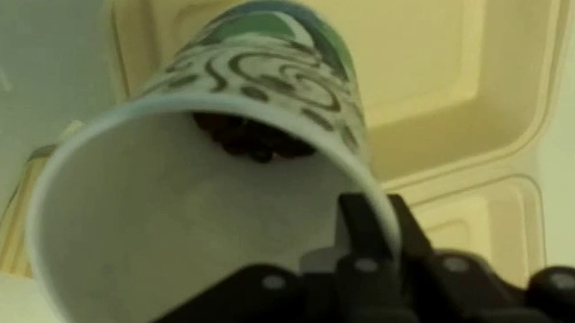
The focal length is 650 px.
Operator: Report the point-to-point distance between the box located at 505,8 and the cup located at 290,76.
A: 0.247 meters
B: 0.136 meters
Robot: A
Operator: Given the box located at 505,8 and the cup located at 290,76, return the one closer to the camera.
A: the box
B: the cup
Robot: B
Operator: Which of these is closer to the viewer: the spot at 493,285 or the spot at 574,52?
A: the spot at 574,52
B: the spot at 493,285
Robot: B
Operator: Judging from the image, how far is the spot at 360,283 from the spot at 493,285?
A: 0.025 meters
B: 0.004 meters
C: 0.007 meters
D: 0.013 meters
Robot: A
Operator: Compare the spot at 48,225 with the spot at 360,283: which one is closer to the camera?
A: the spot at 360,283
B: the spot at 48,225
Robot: A
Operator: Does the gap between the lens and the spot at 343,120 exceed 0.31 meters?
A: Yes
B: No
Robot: B
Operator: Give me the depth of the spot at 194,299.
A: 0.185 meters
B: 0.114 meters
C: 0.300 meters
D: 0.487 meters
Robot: B
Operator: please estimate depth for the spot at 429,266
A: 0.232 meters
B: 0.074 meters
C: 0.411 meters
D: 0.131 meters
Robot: D
